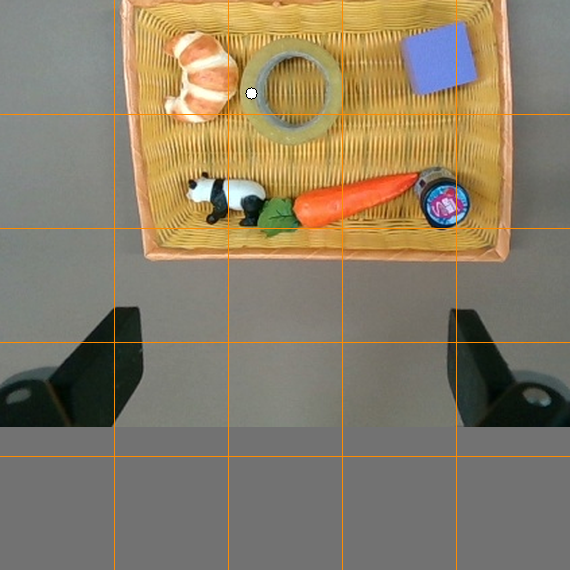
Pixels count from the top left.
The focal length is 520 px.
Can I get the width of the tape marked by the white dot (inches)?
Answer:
Roughly 4.3 in.
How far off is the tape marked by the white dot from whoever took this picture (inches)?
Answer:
21.7 in.
